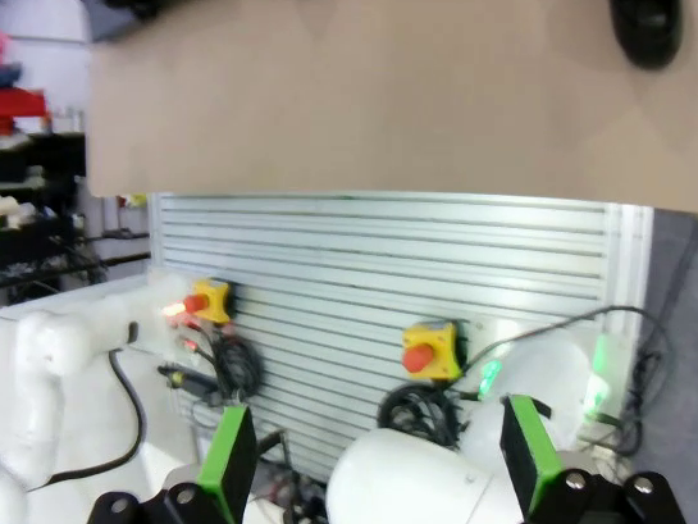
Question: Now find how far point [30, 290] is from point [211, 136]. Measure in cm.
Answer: 327.5

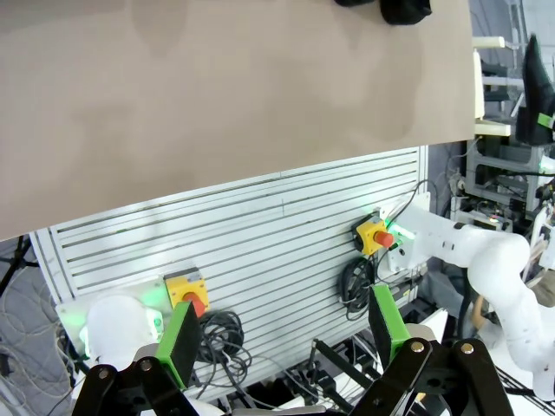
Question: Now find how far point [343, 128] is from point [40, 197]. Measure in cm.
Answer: 51.1

